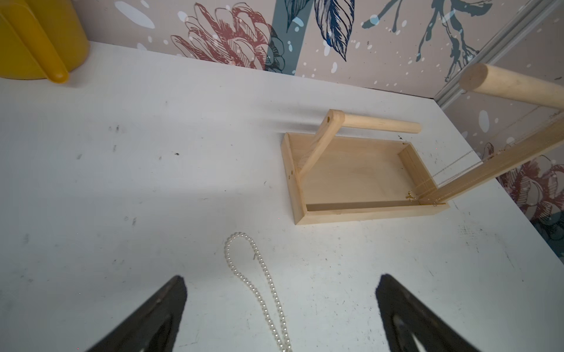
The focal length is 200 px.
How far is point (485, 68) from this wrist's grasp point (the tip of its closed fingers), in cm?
18.8

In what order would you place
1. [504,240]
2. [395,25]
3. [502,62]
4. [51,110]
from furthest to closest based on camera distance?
[502,62] > [395,25] > [504,240] > [51,110]

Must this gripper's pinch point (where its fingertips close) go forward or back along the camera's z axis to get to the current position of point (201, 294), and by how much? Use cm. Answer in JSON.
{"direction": "forward", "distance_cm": 13.6}

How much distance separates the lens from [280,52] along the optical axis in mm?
511

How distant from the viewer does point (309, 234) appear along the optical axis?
30.7 centimetres

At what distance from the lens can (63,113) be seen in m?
0.30

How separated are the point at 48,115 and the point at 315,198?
1.393ft

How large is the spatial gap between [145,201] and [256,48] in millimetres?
415

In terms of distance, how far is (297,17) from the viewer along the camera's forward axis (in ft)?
1.50

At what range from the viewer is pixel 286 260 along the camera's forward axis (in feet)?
0.91

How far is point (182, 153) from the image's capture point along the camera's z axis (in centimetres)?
32.0

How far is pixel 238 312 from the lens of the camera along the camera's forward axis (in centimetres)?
23.2

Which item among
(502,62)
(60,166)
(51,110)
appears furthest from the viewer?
(502,62)

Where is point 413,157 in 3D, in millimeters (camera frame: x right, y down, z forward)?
(291, -30, 434)

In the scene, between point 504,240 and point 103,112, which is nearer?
point 103,112

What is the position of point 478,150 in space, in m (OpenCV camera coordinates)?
(0.629, -0.064, 0.630)

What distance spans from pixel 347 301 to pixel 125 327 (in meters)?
0.28

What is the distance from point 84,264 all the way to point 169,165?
14.4 cm

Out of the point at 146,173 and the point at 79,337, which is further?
the point at 146,173

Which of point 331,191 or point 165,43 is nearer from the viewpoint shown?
point 331,191

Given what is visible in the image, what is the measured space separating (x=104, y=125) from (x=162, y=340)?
34.8 centimetres

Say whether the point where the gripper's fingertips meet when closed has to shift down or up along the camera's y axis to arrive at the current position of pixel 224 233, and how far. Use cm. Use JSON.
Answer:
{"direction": "down", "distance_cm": 2.9}

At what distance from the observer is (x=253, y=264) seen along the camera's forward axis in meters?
0.26

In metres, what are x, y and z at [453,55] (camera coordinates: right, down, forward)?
(0.531, -0.334, 0.607)

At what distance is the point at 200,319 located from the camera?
0.22 m

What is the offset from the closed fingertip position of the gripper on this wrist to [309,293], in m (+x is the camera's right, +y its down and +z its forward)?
(0.038, 0.101, 0.168)

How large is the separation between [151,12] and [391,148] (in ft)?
1.89
